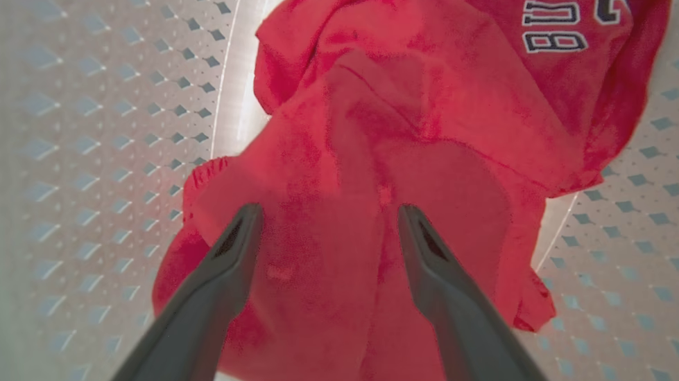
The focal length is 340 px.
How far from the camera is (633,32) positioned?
0.539ft

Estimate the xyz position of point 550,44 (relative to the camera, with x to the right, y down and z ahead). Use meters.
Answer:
(0.103, -0.071, 0.168)

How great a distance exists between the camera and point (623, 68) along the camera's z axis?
16.9 centimetres

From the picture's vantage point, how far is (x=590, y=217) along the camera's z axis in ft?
0.597

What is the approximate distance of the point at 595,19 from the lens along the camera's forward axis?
0.537 feet

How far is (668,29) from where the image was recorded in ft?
0.511

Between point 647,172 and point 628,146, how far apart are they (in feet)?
0.060

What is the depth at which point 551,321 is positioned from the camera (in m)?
0.179

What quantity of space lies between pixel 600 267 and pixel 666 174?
0.051 metres

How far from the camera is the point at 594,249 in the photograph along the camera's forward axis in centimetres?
17.5

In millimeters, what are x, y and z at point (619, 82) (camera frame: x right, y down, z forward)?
(139, -54, 170)

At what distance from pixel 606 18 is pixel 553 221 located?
10.5cm

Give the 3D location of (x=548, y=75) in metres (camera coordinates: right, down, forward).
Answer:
(0.100, -0.055, 0.166)

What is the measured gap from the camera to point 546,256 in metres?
0.199

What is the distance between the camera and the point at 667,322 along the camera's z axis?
0.132 metres

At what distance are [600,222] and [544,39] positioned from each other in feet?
0.317
